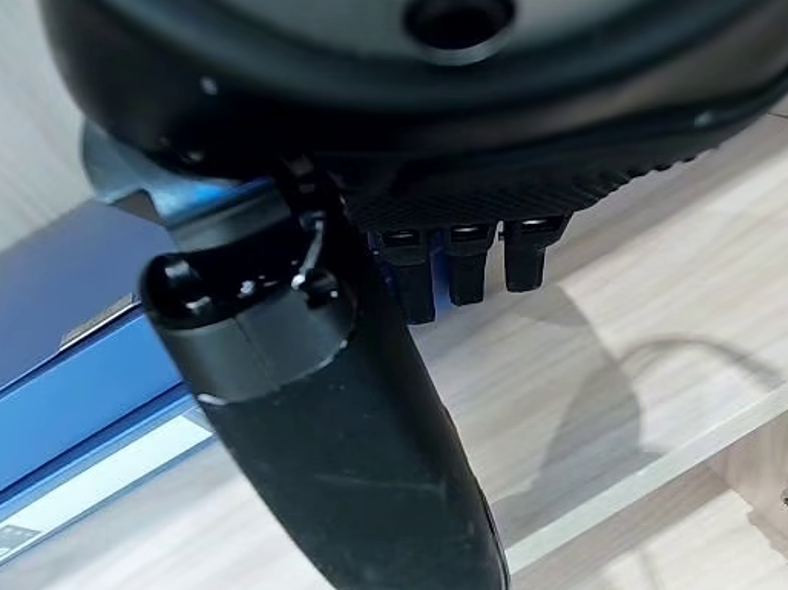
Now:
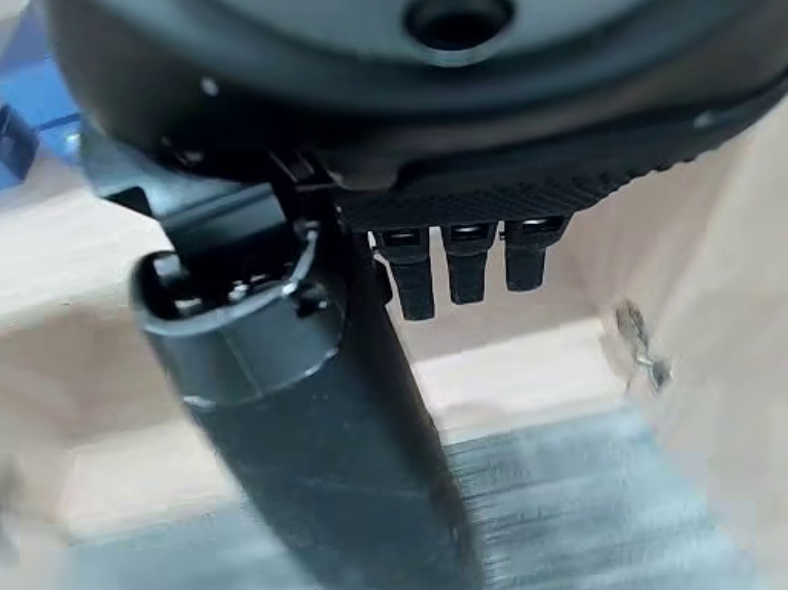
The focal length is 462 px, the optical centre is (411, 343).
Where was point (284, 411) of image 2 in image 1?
on the gripper
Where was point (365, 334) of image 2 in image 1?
on the gripper
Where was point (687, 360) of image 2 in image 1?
out of view
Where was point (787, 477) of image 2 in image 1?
out of view
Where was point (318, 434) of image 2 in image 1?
on the gripper
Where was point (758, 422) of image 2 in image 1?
out of view
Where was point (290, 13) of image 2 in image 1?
on the gripper
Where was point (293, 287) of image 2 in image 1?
moved
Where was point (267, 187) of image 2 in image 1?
on the gripper
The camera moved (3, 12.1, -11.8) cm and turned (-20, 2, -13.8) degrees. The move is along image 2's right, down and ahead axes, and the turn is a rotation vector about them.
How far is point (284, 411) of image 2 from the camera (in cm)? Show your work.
Same point in image 1: it moves with the camera, so can't triangulate
Estimated depth ≈ 6.2 cm
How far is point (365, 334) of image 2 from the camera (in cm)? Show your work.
Same point in image 1: it moves with the camera, so can't triangulate
Estimated depth ≈ 6.4 cm
